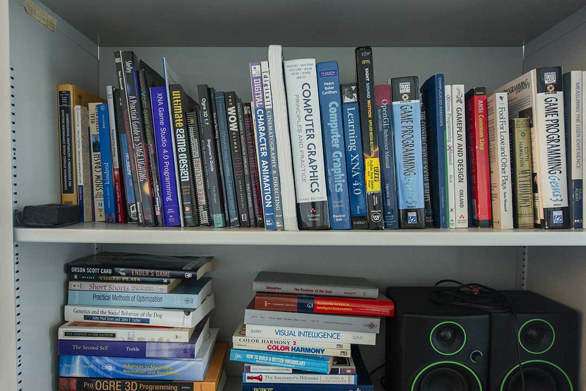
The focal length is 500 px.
The hardcover book at (369, 136) is at a depth of 27.2 inches.
Out of the black book at (142, 264) and the blue book at (334, 144), the one further from the camera is the black book.
In the real world, the longest dimension of the white book at (282, 136) is about 10.1 inches.
